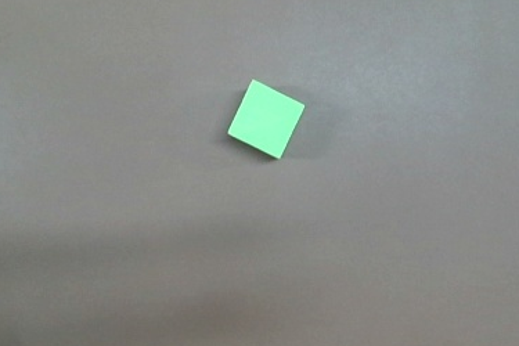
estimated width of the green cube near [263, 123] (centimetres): 5.9
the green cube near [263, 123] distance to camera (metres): 0.550
